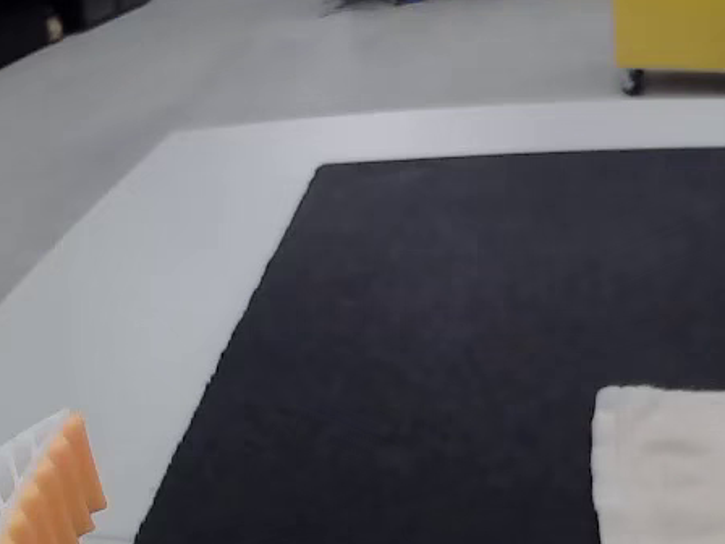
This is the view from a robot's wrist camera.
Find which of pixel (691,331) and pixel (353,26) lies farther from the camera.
pixel (353,26)
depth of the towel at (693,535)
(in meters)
0.37
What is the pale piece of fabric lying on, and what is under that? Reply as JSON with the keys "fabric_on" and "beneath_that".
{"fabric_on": "large dark cloth or mat", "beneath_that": "white tabletop"}
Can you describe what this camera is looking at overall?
The view shows a white tabletop with a large dark cloth or mat spread over it, and a pale piece of fabric partly in view at the lower right. An orange, ridged gripper finger pokes in at the lower left. Behind the table there is a grey floor with part of a yellow object on a caster wheel.
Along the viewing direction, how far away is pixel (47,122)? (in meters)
4.64
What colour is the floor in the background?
The floor is grey.
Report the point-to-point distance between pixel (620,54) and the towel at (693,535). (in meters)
3.75
